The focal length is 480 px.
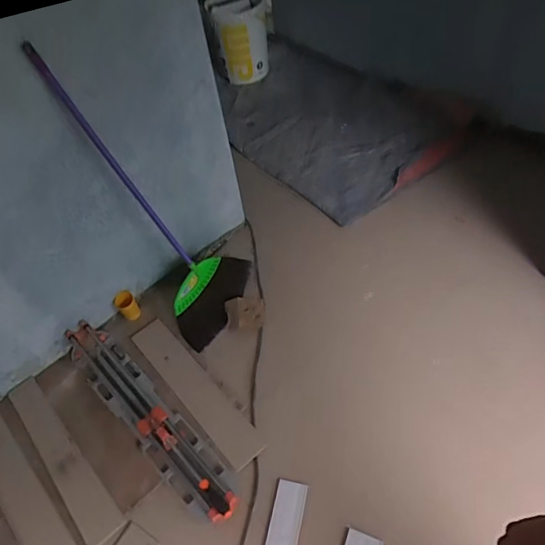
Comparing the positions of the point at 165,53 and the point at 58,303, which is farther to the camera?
the point at 58,303

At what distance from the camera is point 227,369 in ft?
4.85

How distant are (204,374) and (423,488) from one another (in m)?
0.75

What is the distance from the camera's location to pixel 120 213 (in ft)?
4.62

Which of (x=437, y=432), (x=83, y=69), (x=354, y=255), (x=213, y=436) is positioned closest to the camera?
(x=83, y=69)

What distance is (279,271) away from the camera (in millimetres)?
1721

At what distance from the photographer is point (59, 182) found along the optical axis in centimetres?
128.3

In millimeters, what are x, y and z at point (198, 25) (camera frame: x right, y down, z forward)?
(-195, -652, 1289)

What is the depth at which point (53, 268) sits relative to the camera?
1.42 metres

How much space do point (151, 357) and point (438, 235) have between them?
116.0 centimetres

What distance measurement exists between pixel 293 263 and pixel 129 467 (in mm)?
855

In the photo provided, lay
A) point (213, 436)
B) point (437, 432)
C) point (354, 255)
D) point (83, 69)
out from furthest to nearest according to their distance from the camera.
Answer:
point (354, 255) > point (437, 432) > point (213, 436) > point (83, 69)

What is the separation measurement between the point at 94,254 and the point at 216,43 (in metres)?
1.48

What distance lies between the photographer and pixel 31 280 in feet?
4.58

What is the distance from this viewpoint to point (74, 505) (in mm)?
1317

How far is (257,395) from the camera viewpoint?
1.51 metres

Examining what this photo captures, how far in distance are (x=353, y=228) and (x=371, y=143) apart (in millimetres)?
477

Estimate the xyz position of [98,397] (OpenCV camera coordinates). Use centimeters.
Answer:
(-53.6, 38.6, 148.5)

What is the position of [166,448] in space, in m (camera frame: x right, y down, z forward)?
(-0.291, 0.483, 1.320)

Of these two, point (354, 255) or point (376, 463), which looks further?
point (354, 255)

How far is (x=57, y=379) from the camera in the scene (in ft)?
5.07

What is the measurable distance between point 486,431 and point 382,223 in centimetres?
83.2

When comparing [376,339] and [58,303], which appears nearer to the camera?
[58,303]
